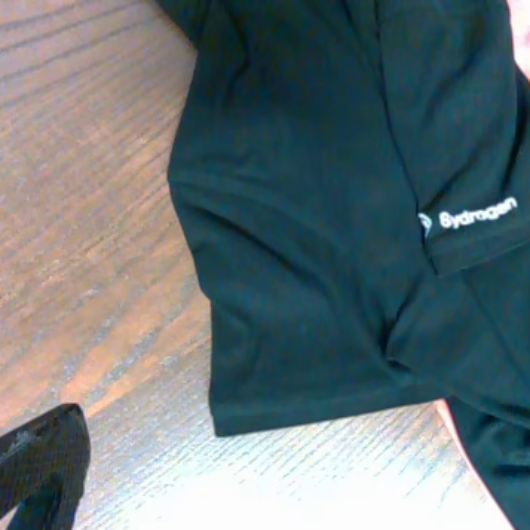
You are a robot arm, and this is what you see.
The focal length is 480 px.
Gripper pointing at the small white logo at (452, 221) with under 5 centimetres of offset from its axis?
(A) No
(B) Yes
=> (A)
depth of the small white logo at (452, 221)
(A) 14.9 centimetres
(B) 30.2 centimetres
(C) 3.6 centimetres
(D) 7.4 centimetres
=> (B)
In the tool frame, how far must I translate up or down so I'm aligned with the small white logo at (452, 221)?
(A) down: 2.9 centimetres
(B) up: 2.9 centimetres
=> (A)
